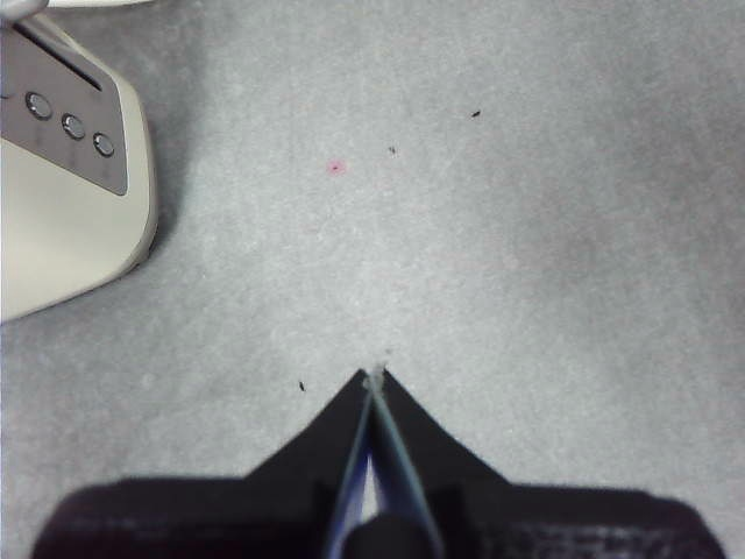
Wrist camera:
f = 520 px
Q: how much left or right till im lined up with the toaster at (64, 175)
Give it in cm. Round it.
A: About 16 centimeters to the left, I think.
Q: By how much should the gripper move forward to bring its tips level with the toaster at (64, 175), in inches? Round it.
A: The toaster at (64, 175) is 6 inches ahead.
